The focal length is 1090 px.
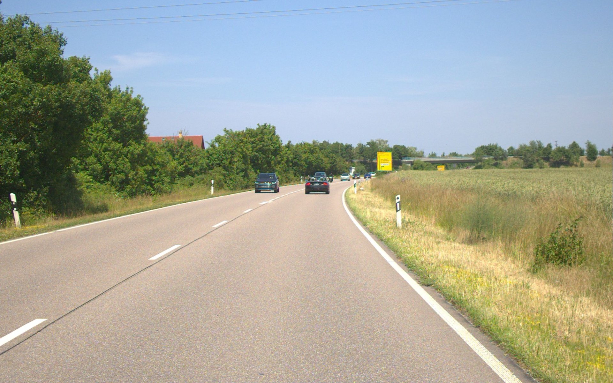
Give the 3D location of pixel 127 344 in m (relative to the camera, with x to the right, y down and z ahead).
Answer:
(-1.59, 1.40, 9.82)

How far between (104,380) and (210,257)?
39.0 ft

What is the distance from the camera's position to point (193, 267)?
17.8 m

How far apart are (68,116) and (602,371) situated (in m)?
34.1

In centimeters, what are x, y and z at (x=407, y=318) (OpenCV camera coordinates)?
(110, 139, 1168)

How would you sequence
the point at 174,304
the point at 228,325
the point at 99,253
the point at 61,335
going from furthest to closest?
the point at 99,253
the point at 174,304
the point at 228,325
the point at 61,335

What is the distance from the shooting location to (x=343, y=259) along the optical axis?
19.7 metres

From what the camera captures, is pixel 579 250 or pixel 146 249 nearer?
pixel 579 250

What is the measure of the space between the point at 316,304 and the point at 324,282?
2581 millimetres

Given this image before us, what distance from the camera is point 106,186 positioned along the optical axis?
5840 centimetres

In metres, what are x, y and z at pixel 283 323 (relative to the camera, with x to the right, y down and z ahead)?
(-0.22, 1.39, 11.22)

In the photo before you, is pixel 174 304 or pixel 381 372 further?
pixel 174 304

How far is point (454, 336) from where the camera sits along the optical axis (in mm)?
10404

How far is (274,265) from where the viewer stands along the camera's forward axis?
1843 cm

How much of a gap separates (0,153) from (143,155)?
22.2 meters

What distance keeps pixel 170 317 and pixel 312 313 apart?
5.06ft

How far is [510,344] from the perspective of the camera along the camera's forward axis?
31.2 ft

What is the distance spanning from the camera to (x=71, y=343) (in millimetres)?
9892

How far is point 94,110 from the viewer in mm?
42746

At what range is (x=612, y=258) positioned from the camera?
17.2m

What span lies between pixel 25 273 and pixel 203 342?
7.65m

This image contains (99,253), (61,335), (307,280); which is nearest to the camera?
(61,335)

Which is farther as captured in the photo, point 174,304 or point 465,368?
point 174,304
